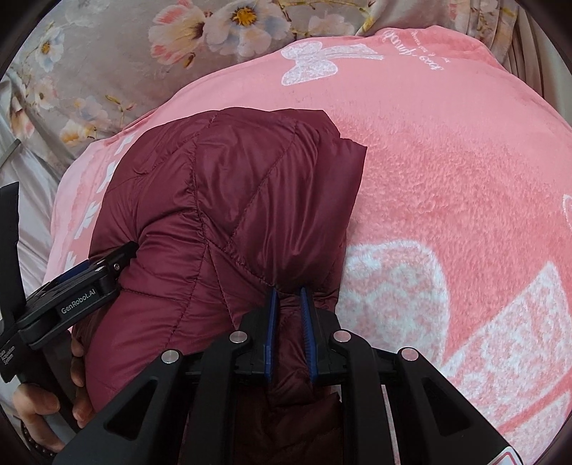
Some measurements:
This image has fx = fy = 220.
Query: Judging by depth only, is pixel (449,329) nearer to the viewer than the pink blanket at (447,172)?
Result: yes
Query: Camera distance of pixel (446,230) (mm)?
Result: 115 mm
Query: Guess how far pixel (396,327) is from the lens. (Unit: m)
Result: 0.103 m
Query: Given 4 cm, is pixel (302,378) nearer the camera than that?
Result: no
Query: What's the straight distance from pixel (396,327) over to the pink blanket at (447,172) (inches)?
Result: 4.9 in
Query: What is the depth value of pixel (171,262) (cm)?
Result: 11.1 cm
